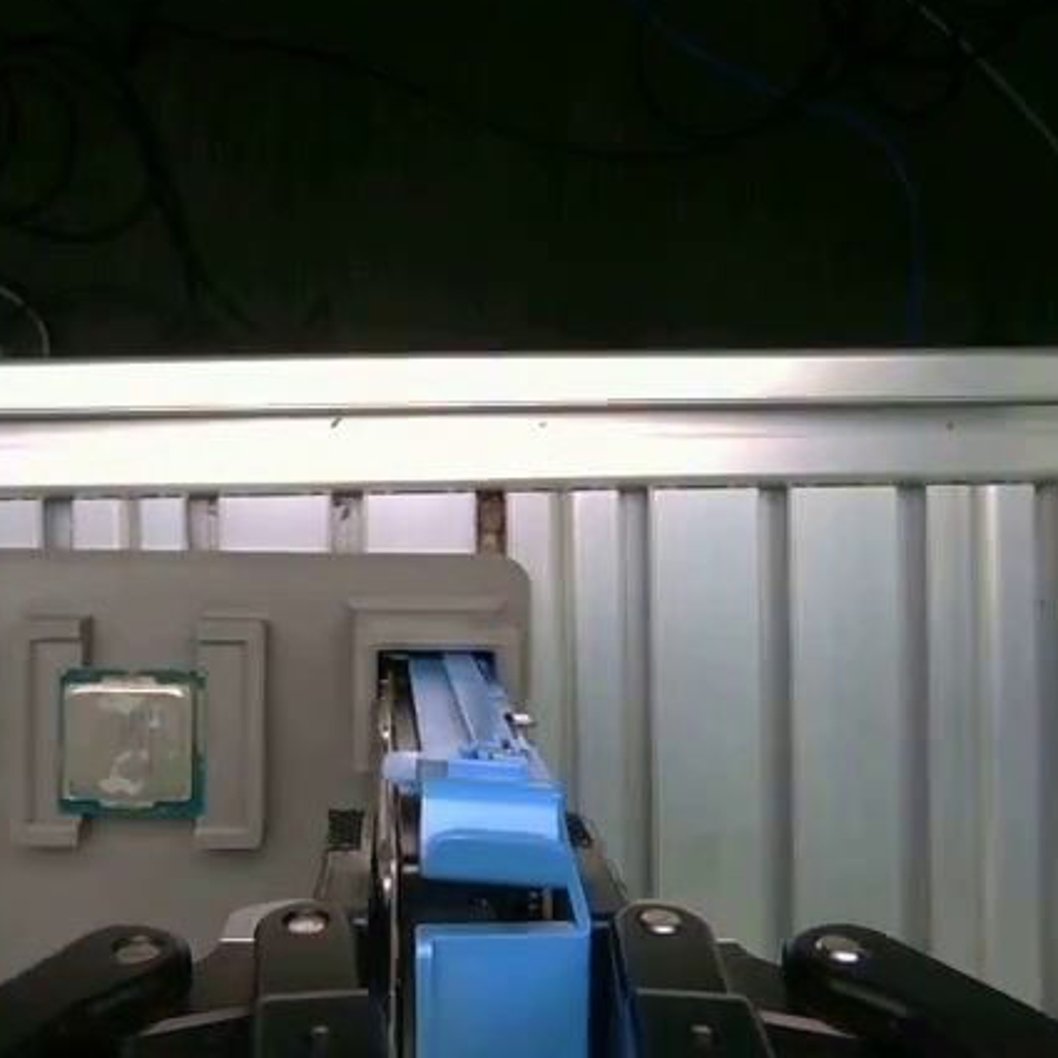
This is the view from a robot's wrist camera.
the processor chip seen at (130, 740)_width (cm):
4
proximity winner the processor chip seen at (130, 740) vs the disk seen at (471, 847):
disk
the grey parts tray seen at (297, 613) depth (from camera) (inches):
10
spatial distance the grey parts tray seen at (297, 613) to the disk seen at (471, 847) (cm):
15
